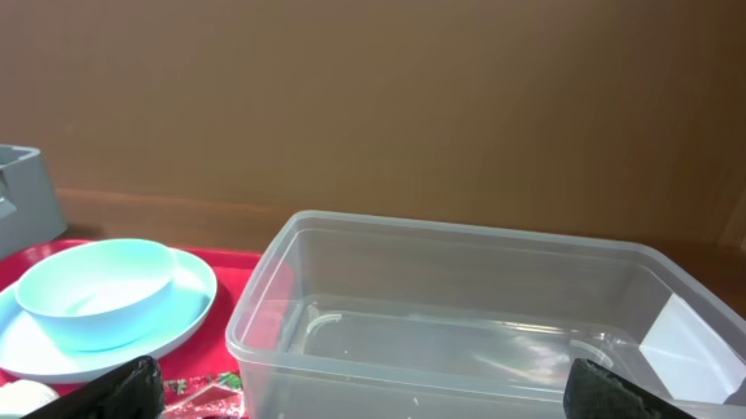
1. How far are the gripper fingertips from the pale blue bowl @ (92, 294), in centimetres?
40.1 cm.
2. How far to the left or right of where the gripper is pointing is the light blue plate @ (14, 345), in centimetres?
Left: 27.9 cm.
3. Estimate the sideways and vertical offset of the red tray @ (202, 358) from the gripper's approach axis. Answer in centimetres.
Left: 13.2 cm, down: 17.0 cm.
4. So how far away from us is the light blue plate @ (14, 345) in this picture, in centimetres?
33.0 cm.
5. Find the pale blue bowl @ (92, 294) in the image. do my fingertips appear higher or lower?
Lower.
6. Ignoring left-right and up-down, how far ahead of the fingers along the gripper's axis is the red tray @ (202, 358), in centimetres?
19.1 cm.
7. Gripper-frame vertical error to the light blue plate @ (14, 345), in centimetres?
Down: 15.5 cm.
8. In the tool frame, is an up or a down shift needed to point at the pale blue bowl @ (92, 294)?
Down.
